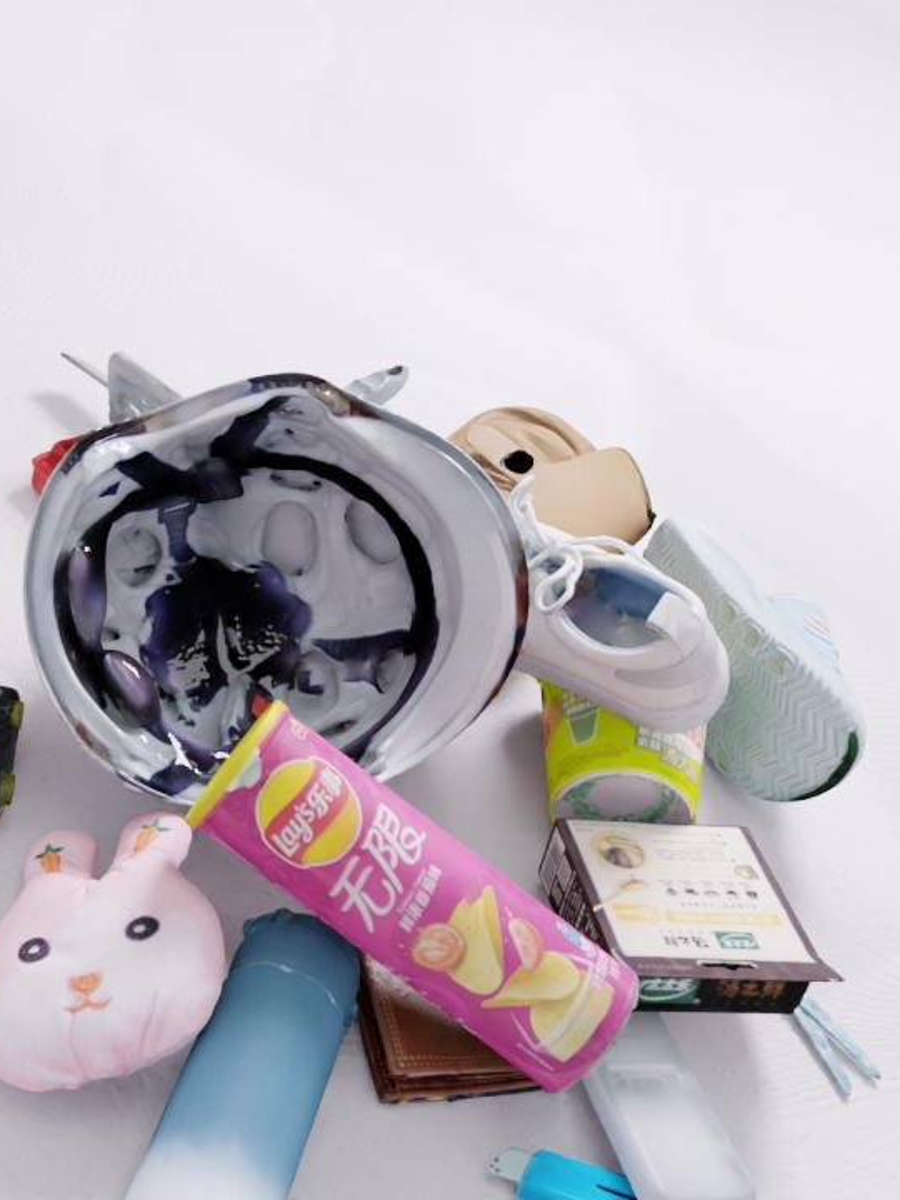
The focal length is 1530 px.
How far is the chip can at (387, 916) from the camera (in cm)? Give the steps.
Edges: (227, 756), (609, 1047)
Actual size across the view: about 22.2 cm
Apparent size = sqrt((609 - 227)^2 + (1047 - 756)^2) = 480 px
Distance = focal length * actual size / apparent size = 1530 * 22.2 / 480 = 70.8 cm
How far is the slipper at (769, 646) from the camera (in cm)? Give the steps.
Edges: (699, 527), (785, 802)
Actual size across the view: about 18.5 cm
Apparent size = sqrt((785 - 699)^2 + (802 - 527)^2) = 288 px
Distance = focal length * actual size / apparent size = 1530 * 18.5 / 288 = 98.3 cm
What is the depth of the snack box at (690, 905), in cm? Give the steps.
Edges: (554, 824), (839, 978)
Actual size across the view: about 16.7 cm
Apparent size = sqrt((839 - 554)^2 + (978 - 824)^2) = 324 px
Distance = focal length * actual size / apparent size = 1530 * 16.7 / 324 = 78.9 cm
